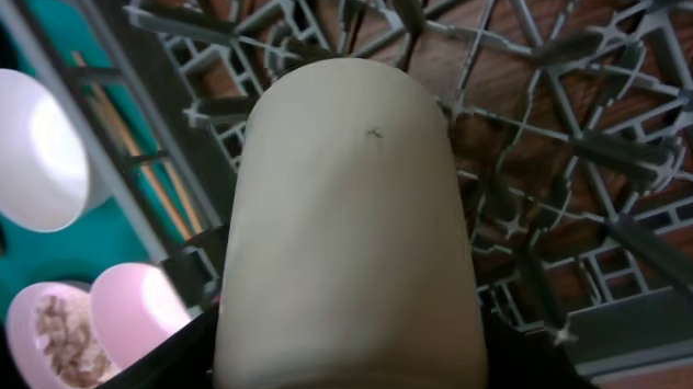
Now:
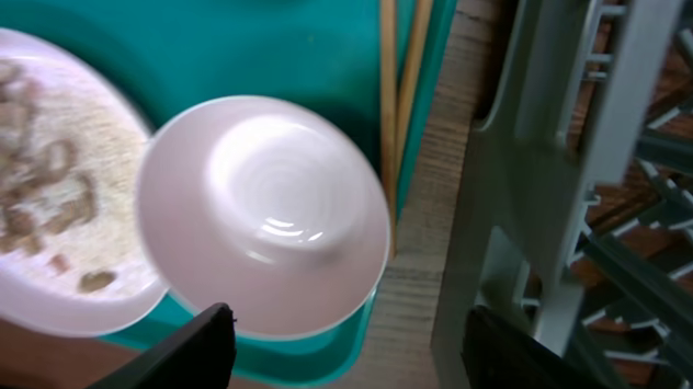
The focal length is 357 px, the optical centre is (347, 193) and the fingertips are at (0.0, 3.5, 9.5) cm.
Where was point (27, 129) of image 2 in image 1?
[66, 327]
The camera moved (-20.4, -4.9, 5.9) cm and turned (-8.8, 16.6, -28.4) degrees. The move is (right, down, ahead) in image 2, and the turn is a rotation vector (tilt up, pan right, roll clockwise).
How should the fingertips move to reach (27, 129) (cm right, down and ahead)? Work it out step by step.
In image 1: (66, 327)
Lens distortion: small
Corrected for the turn = (66, 327) rotated by (8.8, -16.6, 28.4) degrees = (-180, 77)
Parallax in x = -180 - 27 = -207 px
Pixels from centre = -180 - 347 = -527 px
Depth = (focal length * move right - pixels from centre * move ahead) / parallax = (357 * (-20.4) - (-527) * 5.9) / (-207) = (-7282.8 - (-3109.3)) / (-207) = -4173.5 / (-207) = 20.2 cm
Right of the camera ~ -18.3 cm
Down from the camera ~ -3.6 cm
From the fingertips = (right, down, depth) - fingertips = (-18.3, -3.6, 20.2) - (0.0, 3.5, 9.5) = (-18.3, -7.1, 10.7) cm
Between the fingers? no
